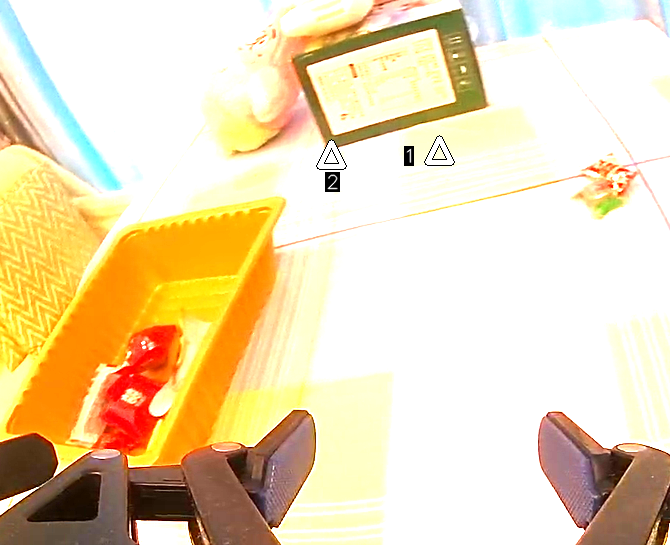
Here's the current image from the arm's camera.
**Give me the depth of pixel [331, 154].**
The depth is 651 millimeters.

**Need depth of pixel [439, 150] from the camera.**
Close to 566 millimeters.

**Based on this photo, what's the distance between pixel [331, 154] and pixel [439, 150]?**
About 143 millimeters, straight-line.

